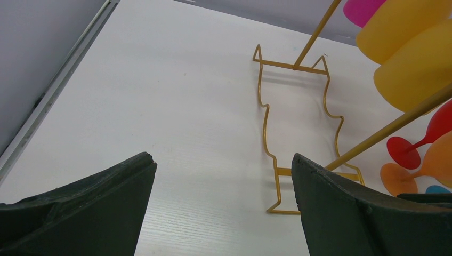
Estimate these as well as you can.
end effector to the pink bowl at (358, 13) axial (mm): 288
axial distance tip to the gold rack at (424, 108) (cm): 8.0
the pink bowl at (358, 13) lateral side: right
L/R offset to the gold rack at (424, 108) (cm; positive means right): 19.7
